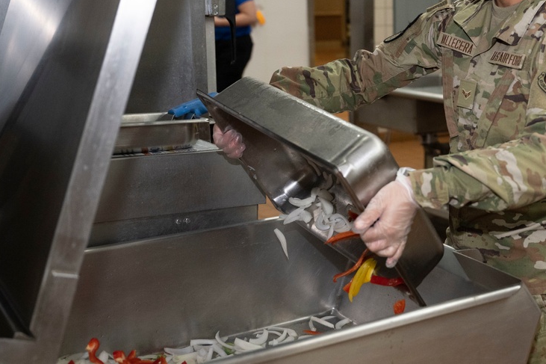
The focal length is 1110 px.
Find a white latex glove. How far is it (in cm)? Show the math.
Position in the image: (388, 220)
Opposite edges: (378, 254), (402, 175)
Span in pixels = sqrt((402 - 378)^2 + (254 - 175)^2) = 83 px
Physical span: about 13.9 cm
Distance from the camera = focal length * physical span / span in pixels = 1110 * 13.9 / 83 = 185.9 cm
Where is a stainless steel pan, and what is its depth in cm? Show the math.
Position in the image: (319, 161)
Opposite edges: (227, 89), (438, 261)
Span in pixels = sqrt((438 - 227)^2 + (261 - 89)^2) = 272 px
Physical span: about 49.4 cm
Distance from the camera = focal length * physical span / span in pixels = 1110 * 49.4 / 272 = 201.6 cm
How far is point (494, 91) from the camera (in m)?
2.35
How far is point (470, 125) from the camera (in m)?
2.42
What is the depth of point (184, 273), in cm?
248.6
